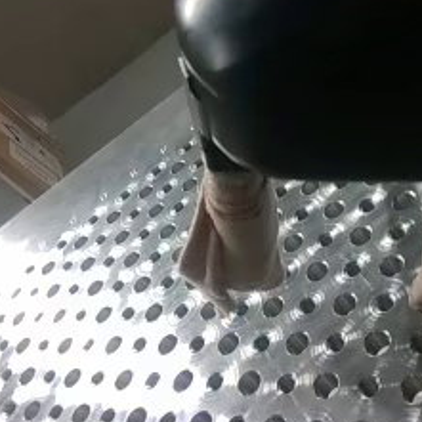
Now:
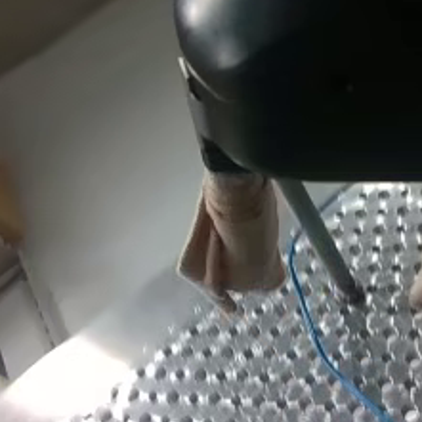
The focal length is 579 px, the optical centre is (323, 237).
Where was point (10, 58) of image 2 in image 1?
[92, 75]
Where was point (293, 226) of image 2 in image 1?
hidden
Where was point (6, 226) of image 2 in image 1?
hidden
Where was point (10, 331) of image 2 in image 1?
hidden
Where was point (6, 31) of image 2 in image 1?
[88, 49]
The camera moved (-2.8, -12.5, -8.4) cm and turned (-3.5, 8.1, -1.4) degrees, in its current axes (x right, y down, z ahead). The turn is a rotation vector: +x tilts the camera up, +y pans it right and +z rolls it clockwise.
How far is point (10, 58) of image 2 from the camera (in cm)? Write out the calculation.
In image 1: (92, 75)
Lens distortion: small
With the camera's turn undone = (92, 75) rotated by (3.5, -8.1, 1.4) degrees = (-10, 16)
Shift in y = 16 - 58 = -42 px
Pixels from centre = 16 - 237 = -221 px
Depth = (focal length · move down - pixels from centre · move ahead) / shift = (579 · (-12.5) - (-221) · (-8.4)) / (-42) = (-7237.5 - 1856.4) / (-42) = -9093.9 / (-42) = 216.5 cm
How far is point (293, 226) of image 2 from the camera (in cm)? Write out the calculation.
In image 1: hidden, so can't triangulate
Depth by eye ≈ 38.9 cm
